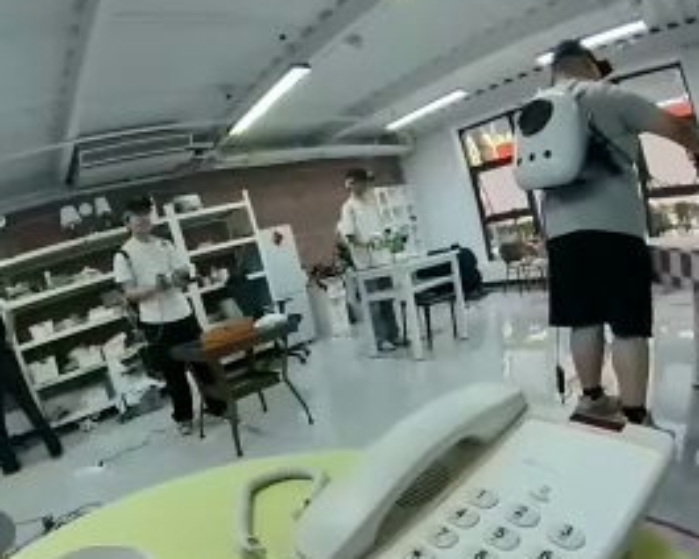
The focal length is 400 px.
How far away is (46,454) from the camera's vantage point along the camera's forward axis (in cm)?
220.5

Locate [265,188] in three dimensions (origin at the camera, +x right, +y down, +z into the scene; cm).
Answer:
(-92.9, -108.8, 485.5)

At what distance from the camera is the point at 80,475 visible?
1.799 m

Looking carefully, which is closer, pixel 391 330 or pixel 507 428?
pixel 507 428

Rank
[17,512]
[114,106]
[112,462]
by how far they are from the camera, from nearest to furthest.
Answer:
[17,512] < [112,462] < [114,106]

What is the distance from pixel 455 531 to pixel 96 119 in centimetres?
400.3

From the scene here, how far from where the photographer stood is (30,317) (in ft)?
9.694

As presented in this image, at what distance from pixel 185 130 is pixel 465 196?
3.430m

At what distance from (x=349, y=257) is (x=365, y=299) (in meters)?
0.458

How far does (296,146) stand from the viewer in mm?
5063

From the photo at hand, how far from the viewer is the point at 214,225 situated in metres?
4.406

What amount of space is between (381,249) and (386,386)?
1.321 m

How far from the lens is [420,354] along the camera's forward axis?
10.396ft

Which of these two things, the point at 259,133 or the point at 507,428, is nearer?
the point at 507,428

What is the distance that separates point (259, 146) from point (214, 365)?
355.0 cm

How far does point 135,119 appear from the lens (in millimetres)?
3516

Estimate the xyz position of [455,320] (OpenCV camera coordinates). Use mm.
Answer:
(886, 314, 3605)

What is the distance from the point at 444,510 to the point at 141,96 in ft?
12.556

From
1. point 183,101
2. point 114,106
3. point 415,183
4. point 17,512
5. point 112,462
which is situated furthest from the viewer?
point 415,183

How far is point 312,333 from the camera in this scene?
4594mm

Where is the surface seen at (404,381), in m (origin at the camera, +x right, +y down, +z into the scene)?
(0.386, 0.650, 2.750)

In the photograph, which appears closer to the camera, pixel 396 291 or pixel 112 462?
pixel 112 462

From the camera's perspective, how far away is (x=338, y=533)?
0.203 m
